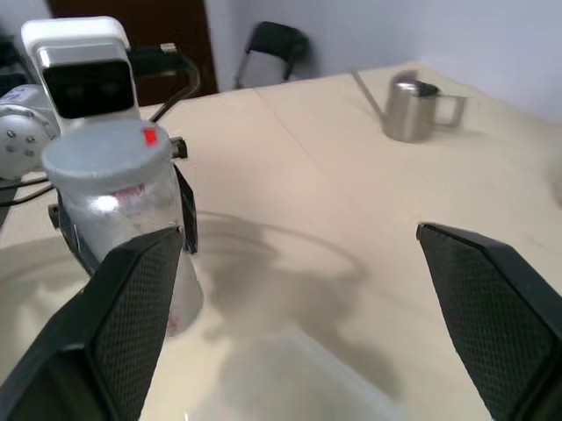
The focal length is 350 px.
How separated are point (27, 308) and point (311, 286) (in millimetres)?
264

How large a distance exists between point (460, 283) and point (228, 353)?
231 millimetres

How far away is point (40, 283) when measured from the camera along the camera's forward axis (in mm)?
340

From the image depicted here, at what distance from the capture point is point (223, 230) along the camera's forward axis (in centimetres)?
38.4

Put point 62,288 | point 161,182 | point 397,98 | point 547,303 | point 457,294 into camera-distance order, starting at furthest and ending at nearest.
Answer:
point 397,98, point 62,288, point 161,182, point 457,294, point 547,303

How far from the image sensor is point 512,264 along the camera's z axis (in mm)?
69

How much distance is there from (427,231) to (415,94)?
0.468 metres

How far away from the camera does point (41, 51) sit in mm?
160

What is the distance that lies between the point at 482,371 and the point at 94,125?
0.176m

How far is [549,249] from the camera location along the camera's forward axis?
34.4cm

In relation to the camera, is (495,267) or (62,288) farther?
(62,288)

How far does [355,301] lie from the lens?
0.305 metres

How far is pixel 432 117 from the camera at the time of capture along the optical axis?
0.520m

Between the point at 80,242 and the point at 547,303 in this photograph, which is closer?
the point at 547,303

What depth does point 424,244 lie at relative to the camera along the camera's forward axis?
0.100 meters

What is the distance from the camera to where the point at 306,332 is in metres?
0.284

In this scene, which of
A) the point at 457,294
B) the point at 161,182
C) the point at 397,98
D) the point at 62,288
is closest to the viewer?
the point at 457,294

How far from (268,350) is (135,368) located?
223 millimetres

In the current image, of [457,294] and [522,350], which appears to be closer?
[522,350]

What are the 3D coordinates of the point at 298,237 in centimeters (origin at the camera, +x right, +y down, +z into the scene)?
(2.6, 3.1, 37.2)

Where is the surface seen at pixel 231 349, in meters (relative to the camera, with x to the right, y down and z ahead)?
(-0.034, 0.113, 0.277)

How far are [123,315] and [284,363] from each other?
229 millimetres

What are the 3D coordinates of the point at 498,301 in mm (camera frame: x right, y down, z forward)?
(45, 18, 67)
